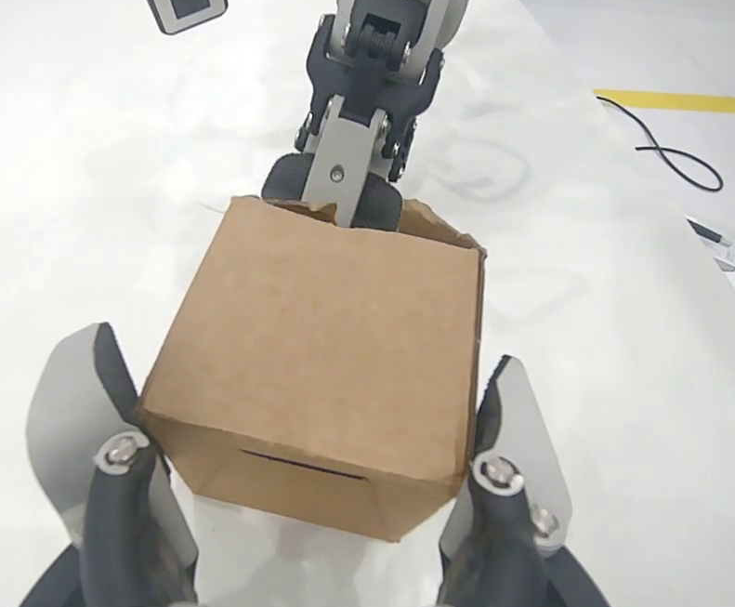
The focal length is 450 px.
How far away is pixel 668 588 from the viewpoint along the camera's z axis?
0.551 feet

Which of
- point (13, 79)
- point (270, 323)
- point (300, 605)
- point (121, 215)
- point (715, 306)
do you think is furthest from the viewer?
point (13, 79)

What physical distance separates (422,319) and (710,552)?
17.1 centimetres

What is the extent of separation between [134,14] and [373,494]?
45.2 cm

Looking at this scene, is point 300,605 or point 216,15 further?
point 216,15

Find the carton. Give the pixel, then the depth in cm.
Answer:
[322, 358], 10.7 cm

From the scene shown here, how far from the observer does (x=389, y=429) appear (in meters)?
0.10

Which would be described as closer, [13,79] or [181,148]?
[181,148]

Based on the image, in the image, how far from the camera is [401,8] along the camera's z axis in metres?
0.16

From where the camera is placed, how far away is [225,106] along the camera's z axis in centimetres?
31.4

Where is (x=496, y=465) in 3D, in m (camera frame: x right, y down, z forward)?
(0.026, 0.033, 0.091)

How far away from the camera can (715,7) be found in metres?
2.28

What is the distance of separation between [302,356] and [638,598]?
166 millimetres

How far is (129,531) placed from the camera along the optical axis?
0.07 metres

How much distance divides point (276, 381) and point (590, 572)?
15.3 centimetres

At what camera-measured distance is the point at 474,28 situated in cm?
44.2

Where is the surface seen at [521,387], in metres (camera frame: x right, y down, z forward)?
(0.039, 0.021, 0.114)

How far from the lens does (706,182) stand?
1.41 m
